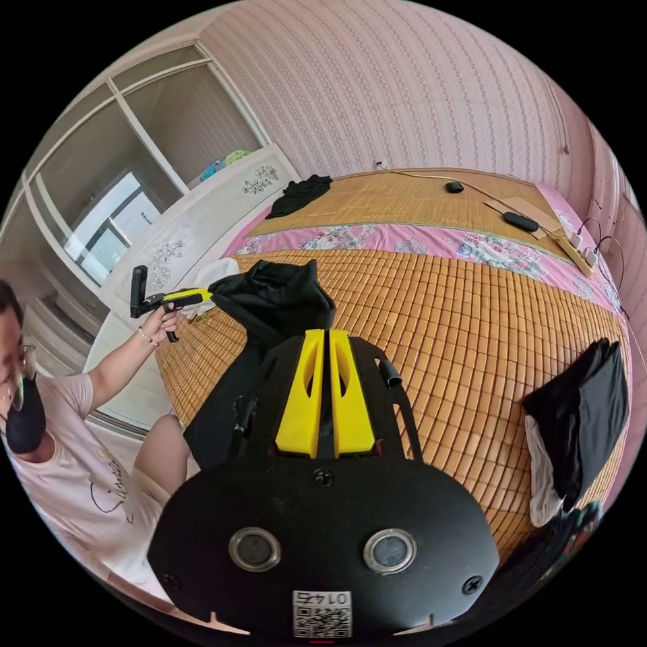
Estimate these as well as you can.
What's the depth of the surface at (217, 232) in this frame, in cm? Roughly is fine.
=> 102cm
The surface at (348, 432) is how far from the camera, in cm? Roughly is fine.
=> 6cm
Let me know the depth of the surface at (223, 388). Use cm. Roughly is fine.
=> 45cm
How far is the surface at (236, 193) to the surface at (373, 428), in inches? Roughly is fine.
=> 59in
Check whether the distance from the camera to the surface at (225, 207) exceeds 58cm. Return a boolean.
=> true
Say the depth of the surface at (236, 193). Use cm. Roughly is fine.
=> 102cm
